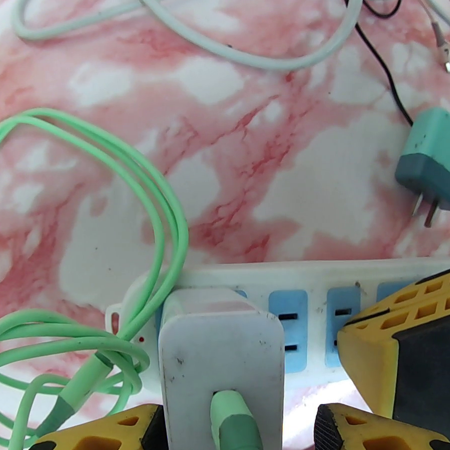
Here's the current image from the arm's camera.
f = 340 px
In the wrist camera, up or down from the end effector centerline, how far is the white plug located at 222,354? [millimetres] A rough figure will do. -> up 23 millimeters
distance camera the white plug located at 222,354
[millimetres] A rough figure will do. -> 82 millimeters
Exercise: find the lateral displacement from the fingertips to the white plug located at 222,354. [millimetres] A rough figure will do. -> right 1 millimeter
